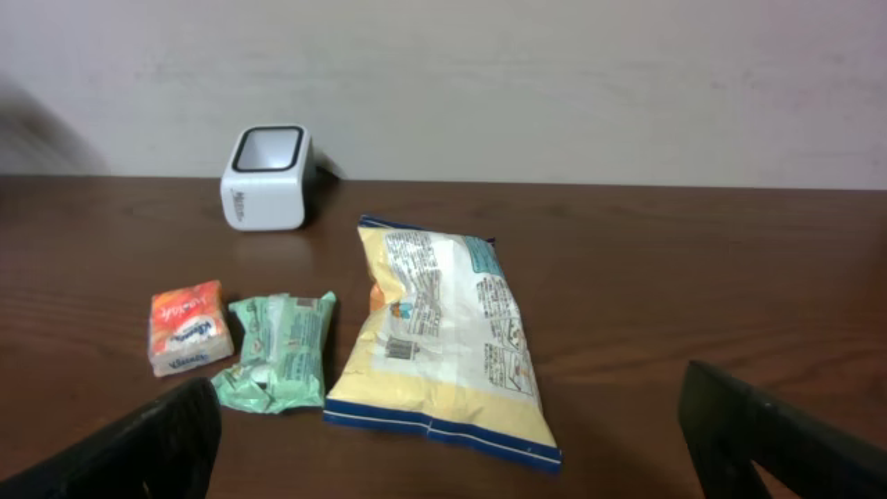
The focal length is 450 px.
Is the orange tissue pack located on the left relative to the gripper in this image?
yes
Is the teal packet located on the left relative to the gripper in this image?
yes
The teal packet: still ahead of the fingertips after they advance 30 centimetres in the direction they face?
no
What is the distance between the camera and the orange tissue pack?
~31.6 centimetres
